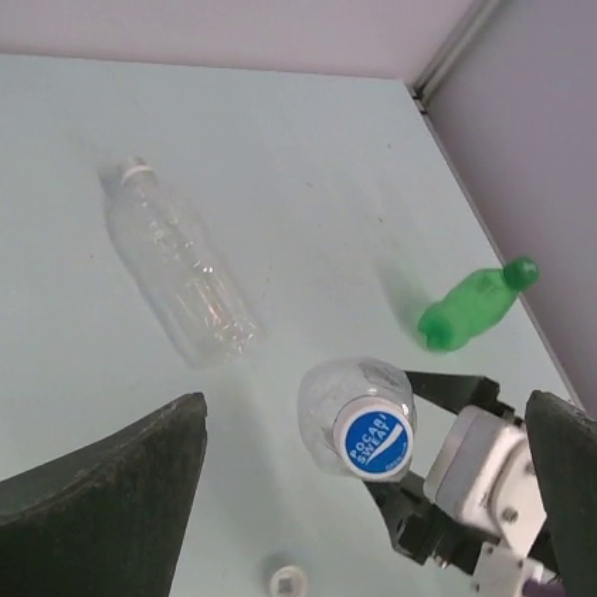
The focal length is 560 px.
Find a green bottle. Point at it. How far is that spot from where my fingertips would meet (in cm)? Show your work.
Where the fingertips would meet: at (365, 410), depth ≈ 14.9 cm
Green bottle: at (472, 308), depth ≈ 58.9 cm
Ahead = object depth − fingertip depth = 58.9 − 14.9 = 44.0 cm
Right of the fingertips ≈ 10.9 cm
Down from the fingertips ≈ -5.6 cm
Distance = √(ahead² + right² + down²) = √(44.0² + 10.9² + (-5.6)²) = 45.7 cm
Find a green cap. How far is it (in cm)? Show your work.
Location: (519, 272)
Opposite edges: (505, 282), (536, 266)
Apparent size = √((536 − 505)² + (282 − 266)²) = 35 px
True size ≈ 3.2 cm
Depth = focal length × true size ÷ apparent size = 560 × 3.2 ÷ 35 = 51.2 cm
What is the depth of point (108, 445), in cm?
10.7
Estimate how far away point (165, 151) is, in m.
0.583
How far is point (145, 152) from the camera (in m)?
0.569
